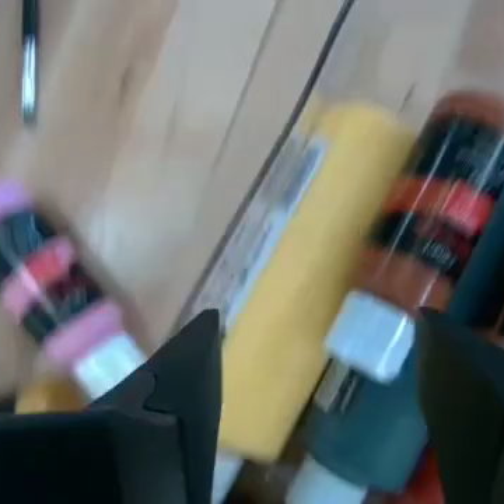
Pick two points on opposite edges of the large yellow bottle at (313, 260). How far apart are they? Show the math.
Physical span: about 14.0 cm
Opposite edges: (229, 453), (381, 107)
Apparent span = sqrt((381 - 229)^2 + (453 - 107)^2) = 378 px
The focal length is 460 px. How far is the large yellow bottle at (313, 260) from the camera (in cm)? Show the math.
Depth = focal length * physical span / apparent span = 460 * 14.0 / 378 = 17.0 cm
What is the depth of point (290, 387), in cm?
16.4
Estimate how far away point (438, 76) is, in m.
0.229
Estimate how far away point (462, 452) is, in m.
0.080
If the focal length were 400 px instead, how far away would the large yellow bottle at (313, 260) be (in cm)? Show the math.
Depth = focal length * physical span / apparent span = 400 * 14.0 / 378 = 14.8 cm
